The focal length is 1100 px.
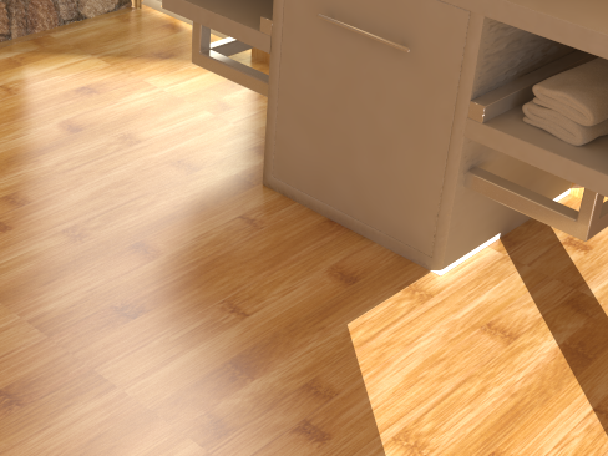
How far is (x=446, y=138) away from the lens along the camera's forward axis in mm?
2024

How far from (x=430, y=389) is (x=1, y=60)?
1594mm

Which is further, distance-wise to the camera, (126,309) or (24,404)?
(126,309)

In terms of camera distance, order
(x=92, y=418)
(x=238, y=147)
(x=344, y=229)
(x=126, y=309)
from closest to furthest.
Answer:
(x=92, y=418)
(x=126, y=309)
(x=344, y=229)
(x=238, y=147)

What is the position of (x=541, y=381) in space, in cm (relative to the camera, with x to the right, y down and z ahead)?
(41, 26, 189)

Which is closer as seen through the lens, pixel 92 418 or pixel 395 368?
pixel 92 418

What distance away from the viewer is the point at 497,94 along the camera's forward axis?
1992mm

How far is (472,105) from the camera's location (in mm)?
1957

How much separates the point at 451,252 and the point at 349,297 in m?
0.23

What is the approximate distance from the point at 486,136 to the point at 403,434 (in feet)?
1.83

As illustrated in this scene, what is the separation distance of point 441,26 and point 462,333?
0.55m

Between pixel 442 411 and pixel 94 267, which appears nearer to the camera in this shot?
pixel 442 411

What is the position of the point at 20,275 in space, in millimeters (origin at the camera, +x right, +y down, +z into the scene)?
(-524, 89, 2049)

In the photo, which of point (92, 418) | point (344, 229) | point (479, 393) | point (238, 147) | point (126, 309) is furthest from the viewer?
point (238, 147)

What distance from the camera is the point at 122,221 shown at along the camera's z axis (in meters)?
2.24

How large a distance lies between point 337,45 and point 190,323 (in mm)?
606

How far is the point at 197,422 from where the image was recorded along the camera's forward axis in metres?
1.74

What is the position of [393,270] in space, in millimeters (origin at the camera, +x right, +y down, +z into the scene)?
(174, 84, 2157)

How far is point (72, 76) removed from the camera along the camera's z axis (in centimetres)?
282

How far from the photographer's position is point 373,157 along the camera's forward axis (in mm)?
2163

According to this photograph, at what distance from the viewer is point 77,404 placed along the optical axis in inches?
69.2

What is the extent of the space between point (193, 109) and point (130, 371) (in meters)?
1.03

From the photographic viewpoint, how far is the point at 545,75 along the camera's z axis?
82.0 inches
